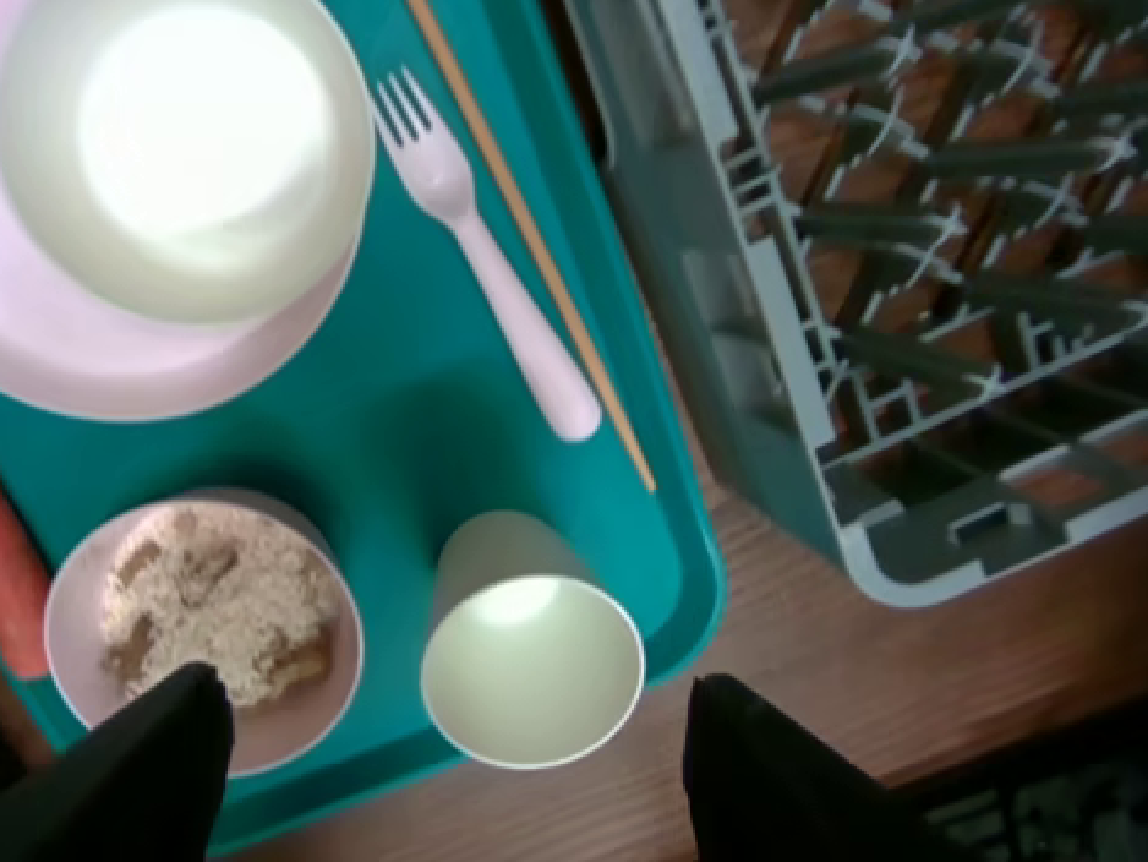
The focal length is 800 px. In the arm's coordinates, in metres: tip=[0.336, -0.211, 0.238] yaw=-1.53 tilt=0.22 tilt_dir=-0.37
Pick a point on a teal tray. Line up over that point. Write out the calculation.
Teal tray: at (390, 434)
Where the gripper would land: (405, 360)
Offset right in the picture ~ -0.007 m
Offset up in the picture ~ -0.032 m
Picture right, in the arm's axes = (cos(yaw), sin(yaw)) = (cos(-1.53), sin(-1.53)) = (0.041, -0.999)
Picture up, in the arm's axes = (-sin(yaw), cos(yaw)) = (0.999, 0.041)
Move = offset right * picture right + offset up * picture up = -0.007 * (0.041, -0.999) + (-0.032) * (0.999, 0.041) = (-0.032, 0.006) m
New position = tip + move = (0.336, -0.211) + (-0.032, 0.006) = (0.304, -0.205) m
Length of the move = sqrt((-0.032)**2 + 0.006**2) = 0.033 m
Lined up before moving (within 0.02 m)? 0.033 >= 0.02, so no
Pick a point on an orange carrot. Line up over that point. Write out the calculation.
Orange carrot: at (8, 579)
Where the gripper would land: (405, 360)
Offset right in the picture ~ -0.160 m
Offset up in the picture ~ -0.083 m
Picture right, in the arm's axes = (cos(yaw), sin(yaw)) = (cos(-1.53), sin(-1.53)) = (0.041, -0.999)
Picture up, in the arm's axes = (-sin(yaw), cos(yaw)) = (0.999, 0.041)
Move = offset right * picture right + offset up * picture up = -0.160 * (0.041, -0.999) + (-0.083) * (0.999, 0.041) = (-0.089, 0.156) m
New position = tip + move = (0.336, -0.211) + (-0.089, 0.156) = (0.247, -0.055) m
Length of the move = sqrt((-0.089)**2 + 0.156**2) = 0.180 m
Lined up before moving (within 0.02 m)? 0.180 >= 0.02, so no
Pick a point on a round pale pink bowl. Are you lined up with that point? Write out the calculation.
Round pale pink bowl: at (287, 726)
Where the gripper would land: (405, 360)
Offset right in the picture ~ -0.052 m
Offset up in the picture ~ -0.147 m
Picture right, in the arm's axes = (cos(yaw), sin(yaw)) = (cos(-1.53), sin(-1.53)) = (0.041, -0.999)
Picture up, in the arm's axes = (-sin(yaw), cos(yaw)) = (0.999, 0.041)
Move = offset right * picture right + offset up * picture up = -0.052 * (0.041, -0.999) + (-0.147) * (0.999, 0.041) = (-0.149, 0.046) m
New position = tip + move = (0.336, -0.211) + (-0.149, 0.046) = (0.187, -0.165) m
Length of the move = sqrt((-0.149)**2 + 0.046**2) = 0.156 m
Lined up (within 0.02 m)? 0.156 >= 0.02, so no
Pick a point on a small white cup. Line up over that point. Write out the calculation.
Small white cup: at (532, 669)
Where the gripper would land: (405, 360)
Offset right in the picture ~ 0.045 m
Offset up in the picture ~ -0.108 m
Picture right, in the arm's axes = (cos(yaw), sin(yaw)) = (cos(-1.53), sin(-1.53)) = (0.041, -0.999)
Picture up, in the arm's axes = (-sin(yaw), cos(yaw)) = (0.999, 0.041)
Move = offset right * picture right + offset up * picture up = 0.045 * (0.041, -0.999) + (-0.108) * (0.999, 0.041) = (-0.106, -0.049) m
New position = tip + move = (0.336, -0.211) + (-0.106, -0.049) = (0.230, -0.260) m
Length of the move = sqrt((-0.106)**2 + (-0.049)**2) = 0.117 m
Lined up before moving (within 0.02 m)? 0.117 >= 0.02, so no
